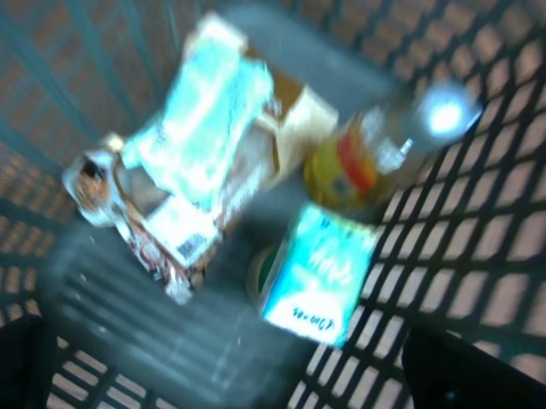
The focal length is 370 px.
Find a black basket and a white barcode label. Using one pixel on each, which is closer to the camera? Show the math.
Black basket: at (1, 80), depth: about 16.6 cm
White barcode label: at (181, 226), depth: about 28.6 cm
Comparison: 16.6 < 28.6
Answer: black basket
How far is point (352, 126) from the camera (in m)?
0.247
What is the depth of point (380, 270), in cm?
28.4
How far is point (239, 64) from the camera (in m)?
0.291
